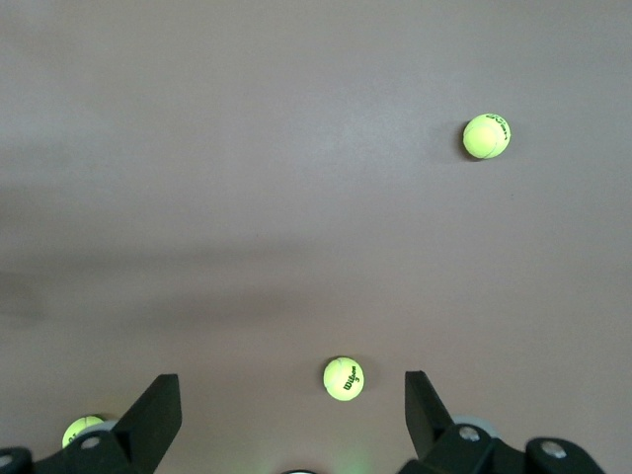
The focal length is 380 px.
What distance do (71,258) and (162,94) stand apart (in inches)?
12.59

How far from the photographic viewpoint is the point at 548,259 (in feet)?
2.129

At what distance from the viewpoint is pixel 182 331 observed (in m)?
0.670

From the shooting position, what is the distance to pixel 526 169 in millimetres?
626

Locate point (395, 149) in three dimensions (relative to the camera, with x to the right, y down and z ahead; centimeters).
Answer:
(12.6, -14.5, 62.3)

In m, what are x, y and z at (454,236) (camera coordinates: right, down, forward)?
(0.230, -0.003, 0.644)

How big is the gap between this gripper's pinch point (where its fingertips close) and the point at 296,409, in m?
0.586

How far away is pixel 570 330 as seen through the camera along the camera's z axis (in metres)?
0.668

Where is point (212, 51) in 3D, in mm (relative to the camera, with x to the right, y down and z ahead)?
(-167, -295, 600)

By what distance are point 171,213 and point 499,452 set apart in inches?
24.44

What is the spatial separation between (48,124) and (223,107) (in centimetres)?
28.8

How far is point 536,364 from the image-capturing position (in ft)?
2.227

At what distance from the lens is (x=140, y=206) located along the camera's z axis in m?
0.638

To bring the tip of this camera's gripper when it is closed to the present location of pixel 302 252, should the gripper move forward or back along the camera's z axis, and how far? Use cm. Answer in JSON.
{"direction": "forward", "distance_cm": 48.5}

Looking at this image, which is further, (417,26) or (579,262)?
(579,262)

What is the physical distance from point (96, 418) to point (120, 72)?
0.595 meters

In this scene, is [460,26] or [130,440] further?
[460,26]

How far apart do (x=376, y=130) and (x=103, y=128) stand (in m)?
0.445

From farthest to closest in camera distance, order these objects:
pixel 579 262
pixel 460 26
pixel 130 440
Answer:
pixel 579 262 → pixel 460 26 → pixel 130 440

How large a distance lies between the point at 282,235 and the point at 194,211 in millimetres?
154

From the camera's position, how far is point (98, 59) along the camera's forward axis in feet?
1.975

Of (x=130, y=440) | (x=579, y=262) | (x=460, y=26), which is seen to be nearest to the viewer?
(x=130, y=440)

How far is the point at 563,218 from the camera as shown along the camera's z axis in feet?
2.093

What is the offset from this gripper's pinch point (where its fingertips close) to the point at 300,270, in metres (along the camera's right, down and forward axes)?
(-0.019, -0.006, 0.490)

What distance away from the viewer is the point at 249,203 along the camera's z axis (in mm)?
637

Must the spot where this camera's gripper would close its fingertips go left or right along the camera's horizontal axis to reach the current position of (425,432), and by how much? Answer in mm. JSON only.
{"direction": "right", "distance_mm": 46}
